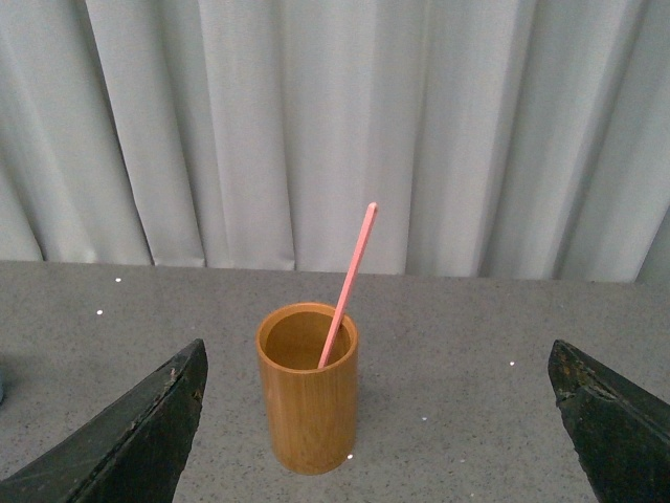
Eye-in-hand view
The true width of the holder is 7.4 cm.
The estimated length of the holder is 14.7 cm.
